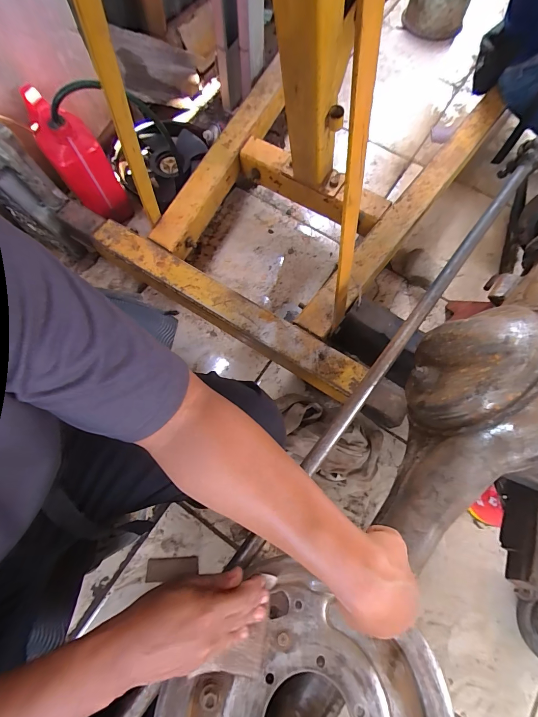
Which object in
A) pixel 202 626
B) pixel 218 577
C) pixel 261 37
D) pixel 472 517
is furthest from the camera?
pixel 261 37

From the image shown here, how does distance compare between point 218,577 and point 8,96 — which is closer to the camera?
point 218,577

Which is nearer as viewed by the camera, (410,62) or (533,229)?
(533,229)

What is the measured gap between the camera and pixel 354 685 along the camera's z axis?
13.58 inches

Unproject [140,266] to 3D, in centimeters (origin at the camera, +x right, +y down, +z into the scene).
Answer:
(-28.2, -20.3, 70.6)

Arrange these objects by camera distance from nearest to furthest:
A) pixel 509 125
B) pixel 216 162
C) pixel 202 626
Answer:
pixel 202 626 → pixel 216 162 → pixel 509 125

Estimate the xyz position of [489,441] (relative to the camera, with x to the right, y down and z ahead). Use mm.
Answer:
(275, 103, 401)

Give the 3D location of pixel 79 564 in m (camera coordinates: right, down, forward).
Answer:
(-0.275, 0.300, 0.469)

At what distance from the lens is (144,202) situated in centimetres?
66.3

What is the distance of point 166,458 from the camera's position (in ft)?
0.916

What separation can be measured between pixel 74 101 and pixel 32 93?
0.146 meters

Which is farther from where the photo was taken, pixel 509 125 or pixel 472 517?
pixel 509 125

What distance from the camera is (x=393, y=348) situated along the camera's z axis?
1.537 feet

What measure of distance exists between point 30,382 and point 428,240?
1.025m

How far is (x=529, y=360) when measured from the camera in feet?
1.277

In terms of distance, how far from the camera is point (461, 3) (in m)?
1.092

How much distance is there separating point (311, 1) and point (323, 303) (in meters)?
0.449

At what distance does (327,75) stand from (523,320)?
46.1 cm

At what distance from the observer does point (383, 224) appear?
2.480 ft

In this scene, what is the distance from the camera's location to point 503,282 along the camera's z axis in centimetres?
57.8

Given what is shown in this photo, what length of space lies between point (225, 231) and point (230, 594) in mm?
838

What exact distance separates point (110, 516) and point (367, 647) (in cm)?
32.6

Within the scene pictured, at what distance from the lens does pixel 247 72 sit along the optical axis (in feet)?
2.861
